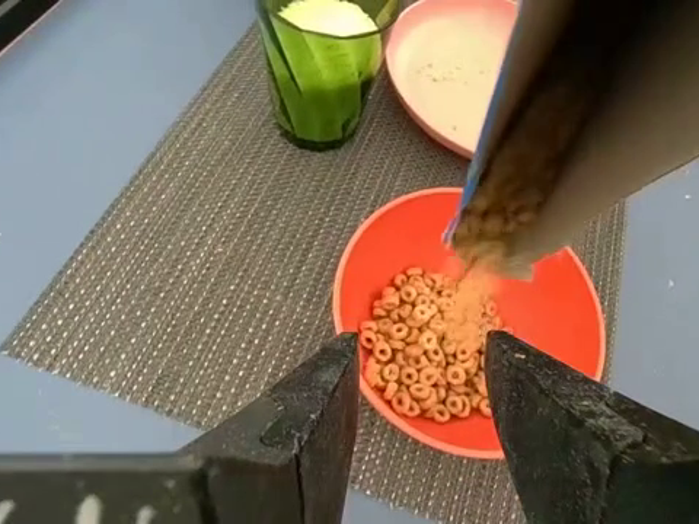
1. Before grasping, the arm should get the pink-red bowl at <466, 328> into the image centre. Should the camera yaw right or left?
right
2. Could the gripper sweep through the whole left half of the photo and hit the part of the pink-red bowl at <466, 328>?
no
